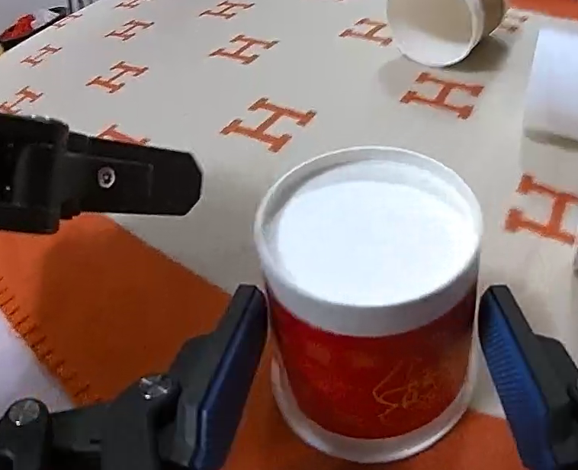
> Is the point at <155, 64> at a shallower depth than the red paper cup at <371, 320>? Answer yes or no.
No.
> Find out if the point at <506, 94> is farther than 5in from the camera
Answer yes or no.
Yes.
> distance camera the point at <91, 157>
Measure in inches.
4.1in.
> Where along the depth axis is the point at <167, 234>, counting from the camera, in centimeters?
22.6cm.
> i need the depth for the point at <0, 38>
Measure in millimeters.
1204mm.
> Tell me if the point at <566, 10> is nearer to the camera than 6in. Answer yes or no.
No.
